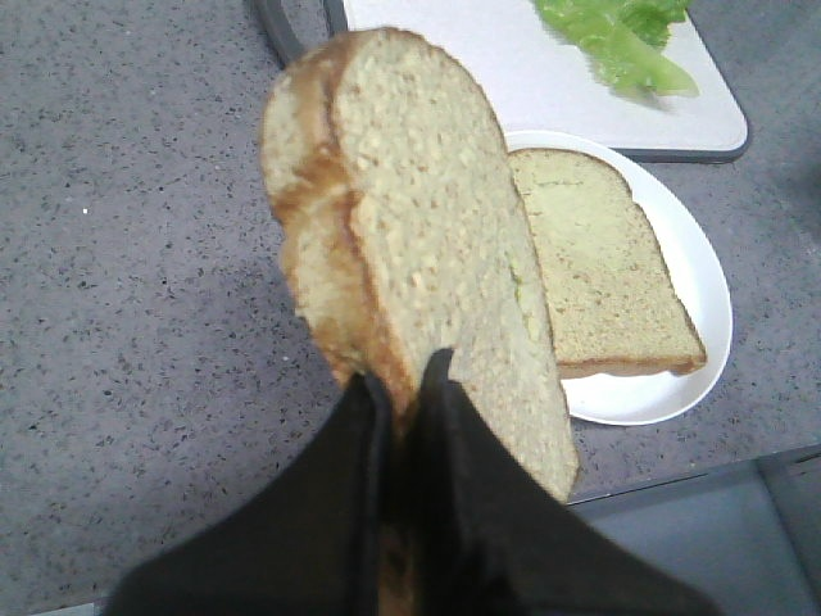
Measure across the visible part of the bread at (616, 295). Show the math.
Physical span ≈ 13.1 cm
Edge pixels: (583, 155), (635, 373)
Span in pixels = √((635 − 583)² + (373 − 155)²) = 224 px
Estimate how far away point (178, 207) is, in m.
0.315
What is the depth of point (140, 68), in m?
0.348
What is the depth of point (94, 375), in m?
0.265
